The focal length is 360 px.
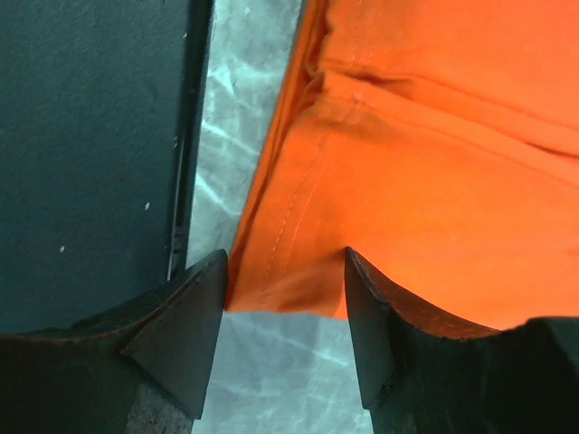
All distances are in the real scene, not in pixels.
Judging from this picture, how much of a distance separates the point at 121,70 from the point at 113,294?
0.286ft

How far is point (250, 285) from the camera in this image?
154 millimetres

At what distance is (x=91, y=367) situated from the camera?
2.10 inches

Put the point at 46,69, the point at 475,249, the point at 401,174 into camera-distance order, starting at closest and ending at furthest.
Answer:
the point at 46,69 → the point at 401,174 → the point at 475,249

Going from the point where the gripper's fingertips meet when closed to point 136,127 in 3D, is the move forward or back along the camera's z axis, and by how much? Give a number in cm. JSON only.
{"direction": "back", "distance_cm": 2.1}

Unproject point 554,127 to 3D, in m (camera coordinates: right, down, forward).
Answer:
(0.115, -0.039, 0.157)

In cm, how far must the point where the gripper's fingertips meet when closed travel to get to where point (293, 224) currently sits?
1.5

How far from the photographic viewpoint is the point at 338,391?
191 millimetres

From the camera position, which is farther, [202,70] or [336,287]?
[336,287]

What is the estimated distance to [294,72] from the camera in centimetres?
13.2

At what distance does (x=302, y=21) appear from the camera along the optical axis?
0.13m

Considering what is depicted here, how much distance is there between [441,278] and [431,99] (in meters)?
0.09

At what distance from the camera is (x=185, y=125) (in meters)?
0.13

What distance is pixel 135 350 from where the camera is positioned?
0.07 metres

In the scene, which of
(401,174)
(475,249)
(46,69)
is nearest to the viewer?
(46,69)

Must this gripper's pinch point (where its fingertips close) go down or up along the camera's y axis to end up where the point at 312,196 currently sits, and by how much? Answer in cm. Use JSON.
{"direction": "up", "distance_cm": 2.6}

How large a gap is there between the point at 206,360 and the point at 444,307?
0.411ft

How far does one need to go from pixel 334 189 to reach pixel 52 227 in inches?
4.31

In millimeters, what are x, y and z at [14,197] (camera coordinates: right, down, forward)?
(-101, -6, 125)

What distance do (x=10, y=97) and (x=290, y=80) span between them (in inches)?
3.71

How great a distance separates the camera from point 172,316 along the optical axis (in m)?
0.09

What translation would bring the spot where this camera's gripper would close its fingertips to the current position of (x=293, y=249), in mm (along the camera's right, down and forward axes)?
(4, -4, 3)

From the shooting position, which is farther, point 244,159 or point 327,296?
point 327,296

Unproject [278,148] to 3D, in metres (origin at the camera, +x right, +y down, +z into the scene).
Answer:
(-0.007, -0.026, 0.140)

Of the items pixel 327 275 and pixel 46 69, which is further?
pixel 327 275

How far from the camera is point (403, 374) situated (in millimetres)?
66

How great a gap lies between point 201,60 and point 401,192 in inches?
3.81
